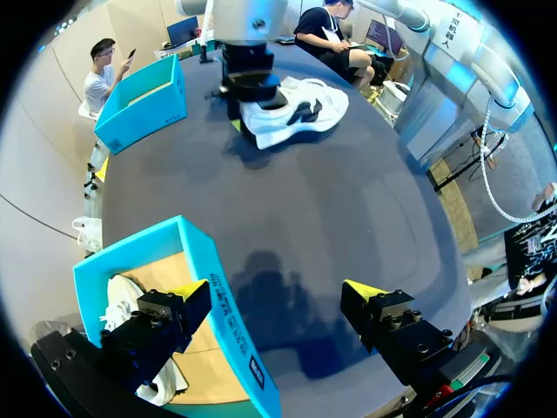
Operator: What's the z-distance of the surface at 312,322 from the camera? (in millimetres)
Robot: Maybe 305 mm.
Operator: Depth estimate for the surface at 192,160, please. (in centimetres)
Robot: That's 41.9 cm.
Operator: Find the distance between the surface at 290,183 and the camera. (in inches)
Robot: The camera is 15.9 in from the surface at 290,183.
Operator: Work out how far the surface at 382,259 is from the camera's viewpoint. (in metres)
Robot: It's about 0.351 m away.
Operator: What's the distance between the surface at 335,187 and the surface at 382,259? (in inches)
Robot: Close to 7.8 in.
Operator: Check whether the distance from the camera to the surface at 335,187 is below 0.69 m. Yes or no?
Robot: Yes
